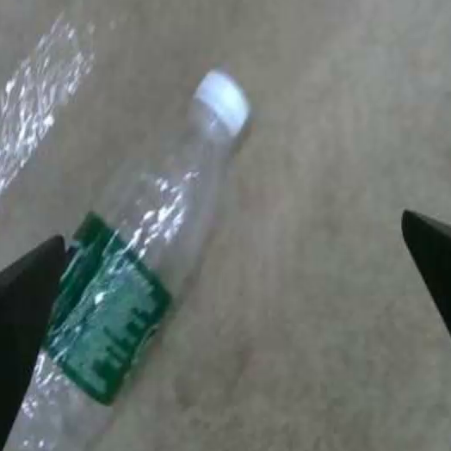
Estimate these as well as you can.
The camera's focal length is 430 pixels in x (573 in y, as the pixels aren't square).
the bottle at pixel (139, 243) physical width: 5.9 centimeters
sensor-to-bottle at pixel (139, 243) distance: 20.7 centimeters
